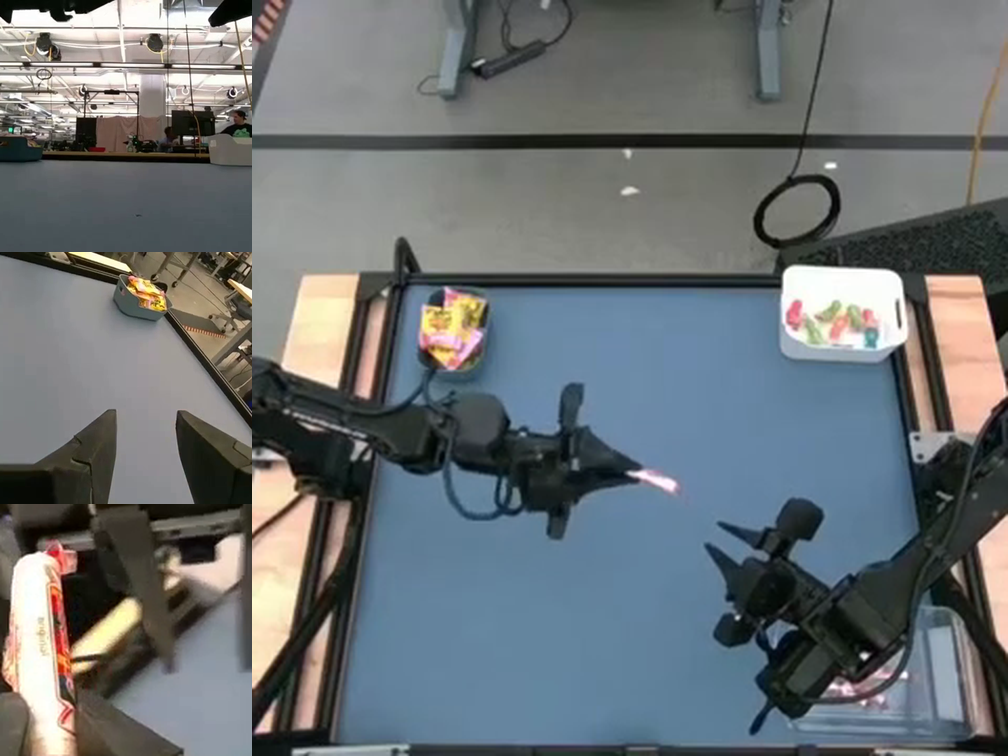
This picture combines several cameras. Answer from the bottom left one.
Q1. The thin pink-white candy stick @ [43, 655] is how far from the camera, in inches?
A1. around 4.3 in

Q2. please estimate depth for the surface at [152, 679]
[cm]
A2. around 57.3 cm

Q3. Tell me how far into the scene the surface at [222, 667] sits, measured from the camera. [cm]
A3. around 52.0 cm

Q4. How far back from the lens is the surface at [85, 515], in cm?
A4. around 26.4 cm

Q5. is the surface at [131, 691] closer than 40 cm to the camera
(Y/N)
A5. N

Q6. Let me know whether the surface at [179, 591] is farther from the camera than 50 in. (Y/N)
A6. N

